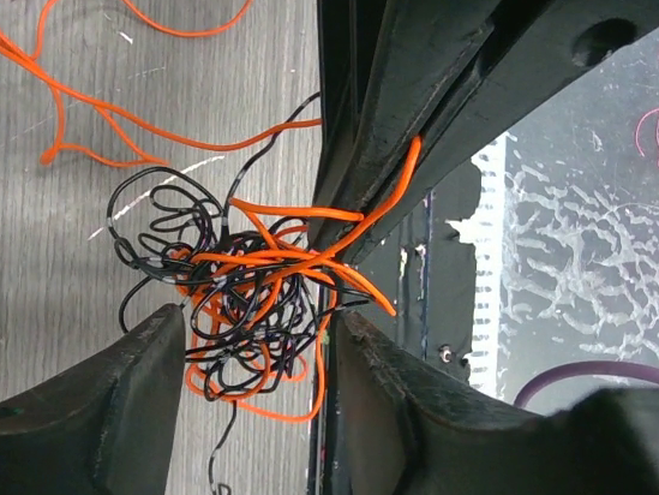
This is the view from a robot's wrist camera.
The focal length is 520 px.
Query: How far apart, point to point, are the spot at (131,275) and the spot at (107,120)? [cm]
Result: ~7.5 cm
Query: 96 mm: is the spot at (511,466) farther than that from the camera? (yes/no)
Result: No.
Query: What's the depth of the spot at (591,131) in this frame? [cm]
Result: 41.7 cm or so.
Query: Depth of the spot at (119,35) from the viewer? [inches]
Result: The camera is 9.4 in from the spot at (119,35).
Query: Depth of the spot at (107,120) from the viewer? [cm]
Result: It's about 23.6 cm away.
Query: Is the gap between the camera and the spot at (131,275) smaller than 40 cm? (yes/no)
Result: Yes.
